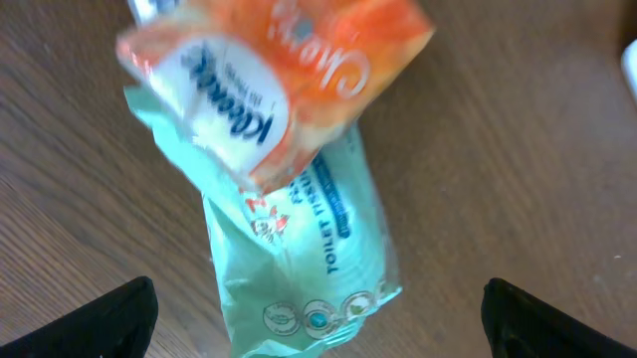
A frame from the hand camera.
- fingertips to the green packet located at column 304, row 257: 27 mm
